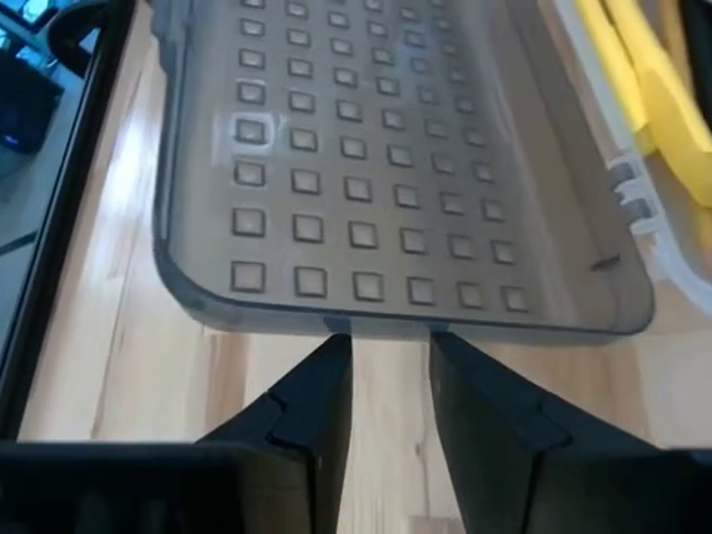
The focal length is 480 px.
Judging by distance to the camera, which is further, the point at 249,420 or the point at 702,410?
the point at 702,410

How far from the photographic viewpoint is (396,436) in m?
0.194

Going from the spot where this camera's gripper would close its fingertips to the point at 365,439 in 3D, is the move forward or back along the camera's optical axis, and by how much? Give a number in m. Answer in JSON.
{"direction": "forward", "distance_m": 0.092}

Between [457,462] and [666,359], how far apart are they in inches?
4.20

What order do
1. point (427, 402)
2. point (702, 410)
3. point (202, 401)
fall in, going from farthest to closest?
point (202, 401) > point (427, 402) > point (702, 410)

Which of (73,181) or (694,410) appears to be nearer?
(694,410)

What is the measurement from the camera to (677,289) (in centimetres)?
16.0

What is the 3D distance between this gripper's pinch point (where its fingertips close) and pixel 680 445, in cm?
10.6

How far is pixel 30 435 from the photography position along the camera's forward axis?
0.341m

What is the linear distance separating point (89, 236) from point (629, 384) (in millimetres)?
398

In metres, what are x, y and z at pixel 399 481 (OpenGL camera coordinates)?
(0.017, -0.084, -0.187)

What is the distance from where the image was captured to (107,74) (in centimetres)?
48.2

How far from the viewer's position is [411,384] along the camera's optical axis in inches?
7.82

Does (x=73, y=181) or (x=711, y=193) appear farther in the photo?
(x=73, y=181)

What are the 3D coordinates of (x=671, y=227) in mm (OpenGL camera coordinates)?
(110, 14, -167)

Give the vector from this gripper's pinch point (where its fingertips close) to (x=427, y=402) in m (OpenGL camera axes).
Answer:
(0.020, -0.034, -0.083)

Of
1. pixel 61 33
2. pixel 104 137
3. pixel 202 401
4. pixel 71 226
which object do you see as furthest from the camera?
pixel 61 33

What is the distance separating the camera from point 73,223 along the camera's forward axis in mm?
417

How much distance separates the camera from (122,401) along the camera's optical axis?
29.8 cm

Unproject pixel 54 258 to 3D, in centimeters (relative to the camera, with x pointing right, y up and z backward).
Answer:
(-25.4, 0.7, -39.8)

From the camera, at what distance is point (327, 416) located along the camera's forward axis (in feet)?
0.221

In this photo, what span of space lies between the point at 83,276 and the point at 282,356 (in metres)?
0.230

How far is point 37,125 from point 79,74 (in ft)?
9.028

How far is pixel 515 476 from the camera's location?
63mm

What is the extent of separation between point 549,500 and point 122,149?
0.450 meters

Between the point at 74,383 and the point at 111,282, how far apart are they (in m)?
0.075

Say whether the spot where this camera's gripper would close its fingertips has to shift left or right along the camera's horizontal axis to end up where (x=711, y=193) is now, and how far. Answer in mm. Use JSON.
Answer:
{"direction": "right", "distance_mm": 105}
